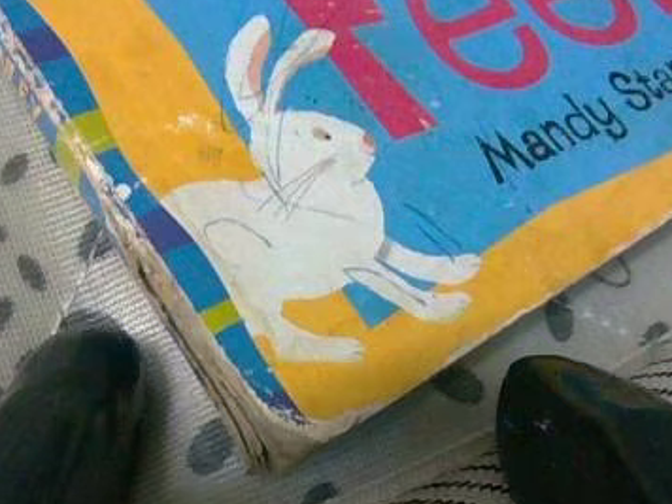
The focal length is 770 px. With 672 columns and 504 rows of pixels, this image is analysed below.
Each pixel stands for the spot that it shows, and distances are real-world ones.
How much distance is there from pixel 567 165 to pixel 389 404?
50mm

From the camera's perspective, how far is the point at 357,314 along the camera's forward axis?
9.7 cm

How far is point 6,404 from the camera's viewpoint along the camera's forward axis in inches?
3.11

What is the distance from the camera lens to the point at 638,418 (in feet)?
0.248

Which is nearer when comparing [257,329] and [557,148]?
[257,329]

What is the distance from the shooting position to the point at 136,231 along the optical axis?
0.315 feet

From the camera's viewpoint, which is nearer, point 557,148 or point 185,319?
point 185,319

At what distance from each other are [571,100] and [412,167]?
0.032 m

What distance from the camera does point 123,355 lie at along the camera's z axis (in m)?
0.091

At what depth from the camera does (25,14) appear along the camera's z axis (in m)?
0.105

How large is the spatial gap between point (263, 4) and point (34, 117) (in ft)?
0.122

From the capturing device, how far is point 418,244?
4.13 inches

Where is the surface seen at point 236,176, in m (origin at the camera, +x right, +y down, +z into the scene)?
(-0.013, -0.010, 0.102)

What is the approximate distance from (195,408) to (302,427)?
0.050 ft

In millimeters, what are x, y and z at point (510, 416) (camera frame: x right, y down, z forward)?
(22, 21, 97)

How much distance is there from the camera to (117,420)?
0.084m

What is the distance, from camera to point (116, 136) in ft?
0.329

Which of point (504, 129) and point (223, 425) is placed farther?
point (504, 129)

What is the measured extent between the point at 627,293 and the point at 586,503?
0.050 metres

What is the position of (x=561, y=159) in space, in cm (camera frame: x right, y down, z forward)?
(3.4, -1.4, 12.0)

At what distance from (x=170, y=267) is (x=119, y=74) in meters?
0.029
